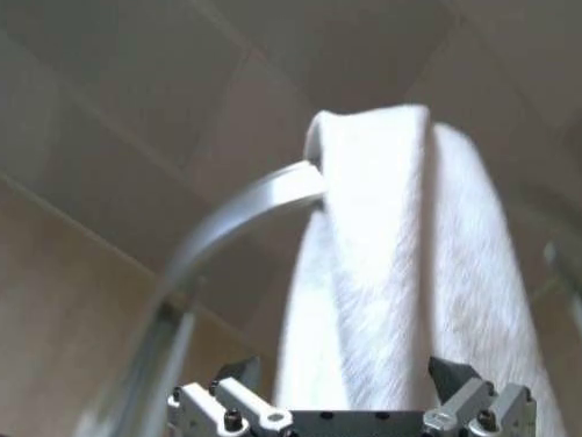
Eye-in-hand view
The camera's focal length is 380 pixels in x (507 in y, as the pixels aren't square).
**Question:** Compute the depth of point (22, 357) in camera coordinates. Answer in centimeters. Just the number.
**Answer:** 83.2

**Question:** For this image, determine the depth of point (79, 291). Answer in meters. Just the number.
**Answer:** 0.963

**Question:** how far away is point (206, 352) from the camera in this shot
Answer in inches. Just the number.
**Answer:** 41.9

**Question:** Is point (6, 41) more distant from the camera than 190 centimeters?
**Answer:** No.

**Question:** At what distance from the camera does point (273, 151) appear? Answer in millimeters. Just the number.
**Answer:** 874

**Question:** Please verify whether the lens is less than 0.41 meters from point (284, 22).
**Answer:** No.

